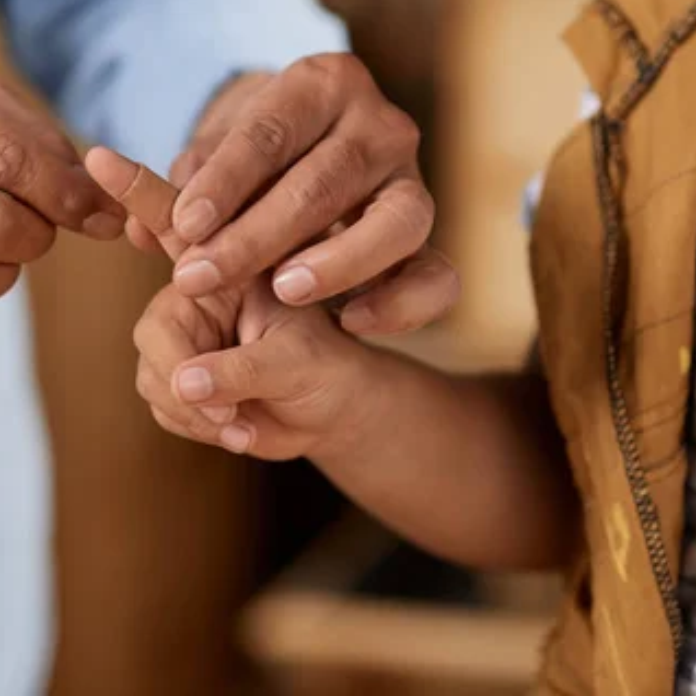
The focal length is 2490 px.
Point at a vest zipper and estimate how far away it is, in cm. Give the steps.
Position in the image: (613, 366)
Opposite edges: (596, 117), (675, 664)
Apparent span = √((675 - 596)² + (664 - 117)²) = 553 px
Real span ≈ 19.0 cm
Depth = focal length · real span / apparent span = 2490 · 19.0 / 553 = 85.6 cm
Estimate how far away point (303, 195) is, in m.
0.81
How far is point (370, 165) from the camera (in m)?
0.83
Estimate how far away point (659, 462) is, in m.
0.83
